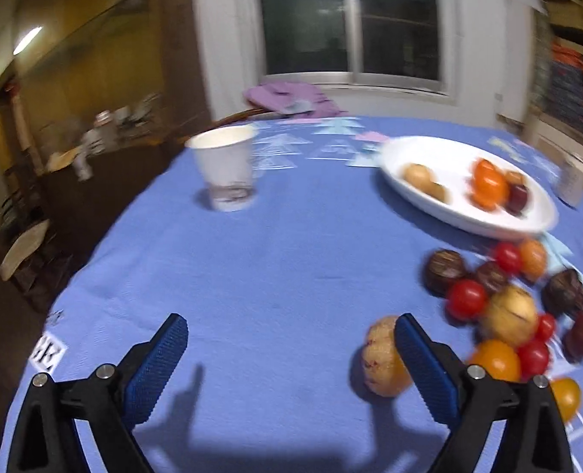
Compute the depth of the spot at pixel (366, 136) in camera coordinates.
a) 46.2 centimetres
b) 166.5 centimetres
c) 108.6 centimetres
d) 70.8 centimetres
a
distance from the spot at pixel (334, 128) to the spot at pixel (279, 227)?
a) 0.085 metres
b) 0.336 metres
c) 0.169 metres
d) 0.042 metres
b
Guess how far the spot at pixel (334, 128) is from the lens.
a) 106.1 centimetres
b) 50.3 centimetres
b
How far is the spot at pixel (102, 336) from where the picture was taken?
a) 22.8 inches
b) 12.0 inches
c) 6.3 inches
c
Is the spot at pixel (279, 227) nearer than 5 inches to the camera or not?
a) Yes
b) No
b
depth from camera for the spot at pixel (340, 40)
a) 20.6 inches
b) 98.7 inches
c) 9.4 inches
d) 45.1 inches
d
